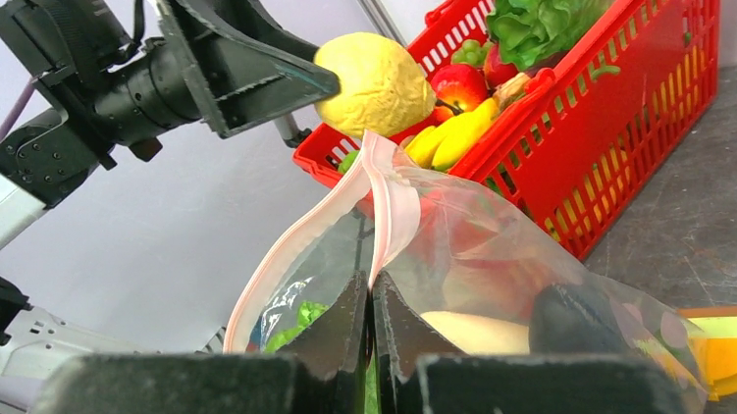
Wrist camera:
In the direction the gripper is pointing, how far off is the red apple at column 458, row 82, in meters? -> 0.391 m
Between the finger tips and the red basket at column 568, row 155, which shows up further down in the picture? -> The finger tips
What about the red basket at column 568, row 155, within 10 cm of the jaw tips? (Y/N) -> N
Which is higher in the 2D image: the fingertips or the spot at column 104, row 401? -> The fingertips
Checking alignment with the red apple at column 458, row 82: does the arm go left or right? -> Right
